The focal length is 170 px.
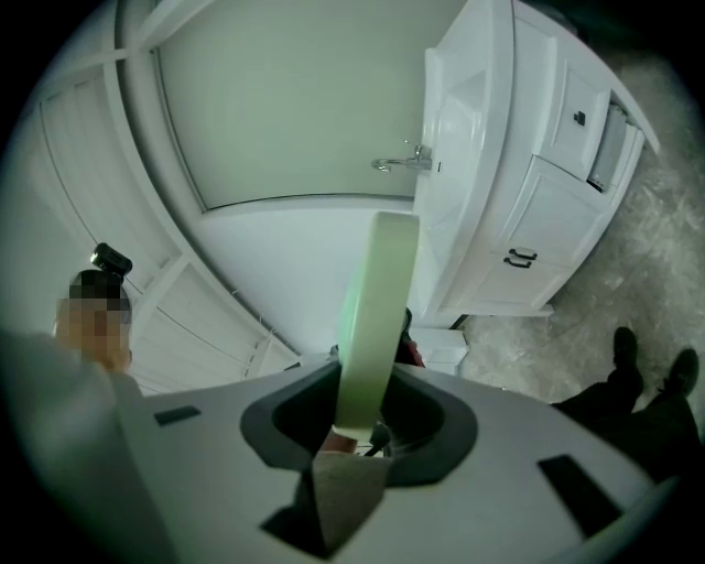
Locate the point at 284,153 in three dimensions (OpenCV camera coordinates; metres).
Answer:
(-0.427, -0.753, 0.809)

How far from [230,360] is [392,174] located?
2917 millimetres

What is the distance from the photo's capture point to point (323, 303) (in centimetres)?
170.3

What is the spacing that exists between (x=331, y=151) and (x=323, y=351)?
10.771ft

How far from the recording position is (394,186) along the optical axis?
88.7 centimetres

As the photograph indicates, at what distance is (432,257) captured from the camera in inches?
26.23

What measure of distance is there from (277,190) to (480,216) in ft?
3.85

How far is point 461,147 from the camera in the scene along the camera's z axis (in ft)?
1.54

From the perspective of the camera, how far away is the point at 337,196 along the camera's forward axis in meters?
0.98

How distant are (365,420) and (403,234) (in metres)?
0.11

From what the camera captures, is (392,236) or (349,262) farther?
(349,262)

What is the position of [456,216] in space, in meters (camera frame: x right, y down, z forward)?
(0.466, -0.290, 0.672)

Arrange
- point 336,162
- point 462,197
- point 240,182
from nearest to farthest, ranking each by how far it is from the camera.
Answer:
point 462,197 → point 336,162 → point 240,182

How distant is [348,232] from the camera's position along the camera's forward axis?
39.53 inches

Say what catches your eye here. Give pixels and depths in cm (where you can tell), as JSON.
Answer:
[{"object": "sink", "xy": [468, 132]}, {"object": "dish", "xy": [375, 314], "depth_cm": 7.8}]

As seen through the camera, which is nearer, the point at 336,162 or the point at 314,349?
the point at 336,162

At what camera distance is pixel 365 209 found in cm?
87.4

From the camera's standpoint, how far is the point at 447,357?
159.2 cm
